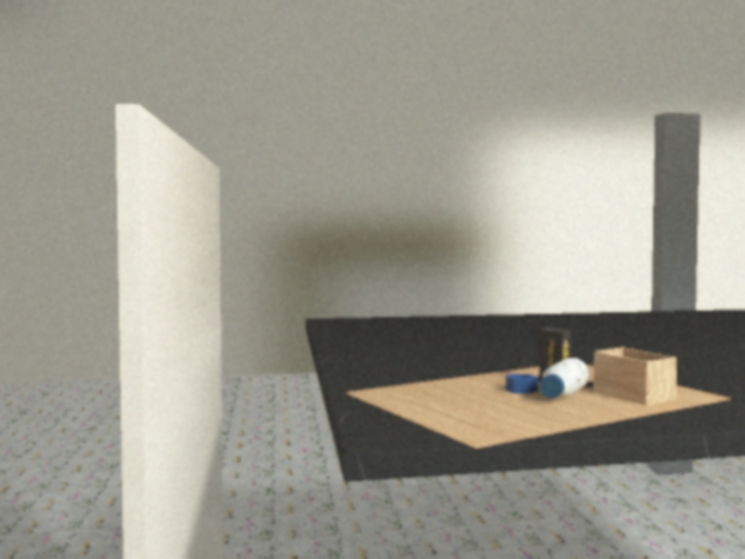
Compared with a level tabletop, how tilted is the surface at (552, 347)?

approximately 90 deg

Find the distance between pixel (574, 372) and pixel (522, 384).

approximately 7.4 centimetres

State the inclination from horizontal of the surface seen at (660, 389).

approximately 90 deg

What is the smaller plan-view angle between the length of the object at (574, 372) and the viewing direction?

approximately 32 deg

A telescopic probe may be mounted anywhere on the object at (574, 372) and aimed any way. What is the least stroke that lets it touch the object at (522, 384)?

approximately 1.8 centimetres

